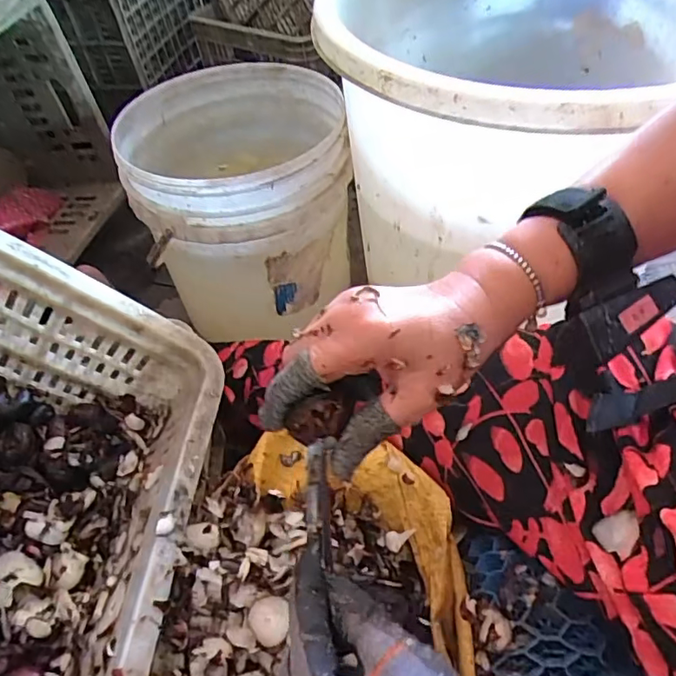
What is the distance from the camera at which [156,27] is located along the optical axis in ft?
3.96

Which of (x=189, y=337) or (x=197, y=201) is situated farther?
(x=197, y=201)

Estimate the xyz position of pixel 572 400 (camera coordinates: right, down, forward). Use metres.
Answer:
(0.167, 0.045, 0.396)

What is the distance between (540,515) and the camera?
38.6 cm

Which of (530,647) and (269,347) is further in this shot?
(269,347)

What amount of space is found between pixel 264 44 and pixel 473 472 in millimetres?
997

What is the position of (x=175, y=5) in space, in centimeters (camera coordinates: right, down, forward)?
(-37.5, -77.0, 128.6)

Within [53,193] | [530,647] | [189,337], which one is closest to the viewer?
[530,647]

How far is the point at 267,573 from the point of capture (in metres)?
0.39

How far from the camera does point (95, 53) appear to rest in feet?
3.78

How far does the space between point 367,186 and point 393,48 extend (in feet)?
0.78

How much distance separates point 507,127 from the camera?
0.43 meters

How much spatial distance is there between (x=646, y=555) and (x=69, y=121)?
1192mm

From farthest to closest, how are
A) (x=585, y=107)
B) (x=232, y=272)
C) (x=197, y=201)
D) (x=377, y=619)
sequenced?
(x=232, y=272)
(x=197, y=201)
(x=585, y=107)
(x=377, y=619)

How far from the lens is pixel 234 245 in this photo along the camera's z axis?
0.66 metres

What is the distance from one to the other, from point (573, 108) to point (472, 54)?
1.445 ft

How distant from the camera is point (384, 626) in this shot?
25.4 centimetres

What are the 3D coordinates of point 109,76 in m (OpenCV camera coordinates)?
(-0.493, -0.564, 1.196)

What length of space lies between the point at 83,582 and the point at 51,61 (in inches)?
37.40

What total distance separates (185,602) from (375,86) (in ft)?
1.42

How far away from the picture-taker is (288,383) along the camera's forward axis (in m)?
0.29

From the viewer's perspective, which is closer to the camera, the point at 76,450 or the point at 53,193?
the point at 76,450

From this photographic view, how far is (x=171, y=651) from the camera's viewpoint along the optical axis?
36.9cm
